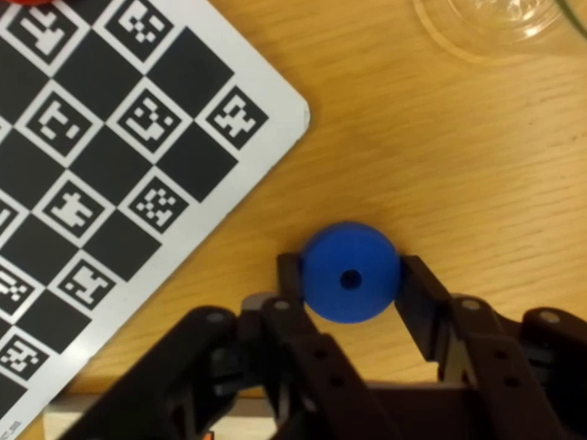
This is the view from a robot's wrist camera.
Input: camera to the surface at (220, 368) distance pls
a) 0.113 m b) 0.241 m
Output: a
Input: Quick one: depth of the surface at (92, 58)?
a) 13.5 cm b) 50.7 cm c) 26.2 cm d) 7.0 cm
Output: a
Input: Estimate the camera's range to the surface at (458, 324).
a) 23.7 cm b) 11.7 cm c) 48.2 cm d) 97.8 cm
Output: b
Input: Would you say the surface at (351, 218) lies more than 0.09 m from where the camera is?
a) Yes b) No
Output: a
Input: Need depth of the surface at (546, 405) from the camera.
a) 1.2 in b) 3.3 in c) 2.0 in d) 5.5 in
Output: b
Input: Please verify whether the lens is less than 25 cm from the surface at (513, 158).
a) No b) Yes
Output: b
